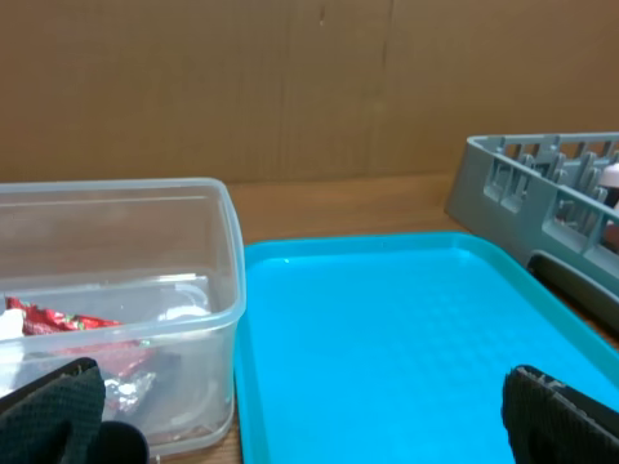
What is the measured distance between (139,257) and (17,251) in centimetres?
9.7

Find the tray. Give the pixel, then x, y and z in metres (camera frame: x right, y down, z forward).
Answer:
(408,337), at (0.083, 0.089, 0.354)

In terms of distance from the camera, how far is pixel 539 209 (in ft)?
1.459

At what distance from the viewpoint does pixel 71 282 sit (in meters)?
0.374

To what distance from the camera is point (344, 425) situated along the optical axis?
276 mm

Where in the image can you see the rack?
[588,193]

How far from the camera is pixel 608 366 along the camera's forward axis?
336 mm

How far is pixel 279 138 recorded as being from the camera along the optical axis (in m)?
0.606

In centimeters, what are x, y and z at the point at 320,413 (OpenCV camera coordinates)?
(0.7, 12.3, 28.4)

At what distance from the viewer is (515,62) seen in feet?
2.138

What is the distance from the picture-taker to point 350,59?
57.8 centimetres

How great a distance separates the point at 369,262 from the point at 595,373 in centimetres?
21.7

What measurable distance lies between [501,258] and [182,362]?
0.370m

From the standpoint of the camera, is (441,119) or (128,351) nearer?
(128,351)

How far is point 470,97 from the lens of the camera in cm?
65.9

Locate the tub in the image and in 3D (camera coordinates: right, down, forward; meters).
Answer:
[59, 297], at (-0.220, 0.057, 0.365)

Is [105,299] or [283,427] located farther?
[105,299]

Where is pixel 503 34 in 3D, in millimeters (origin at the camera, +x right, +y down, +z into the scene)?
(289, -295, 623)

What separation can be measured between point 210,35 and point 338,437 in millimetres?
472

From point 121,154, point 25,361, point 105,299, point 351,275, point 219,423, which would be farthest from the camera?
point 121,154
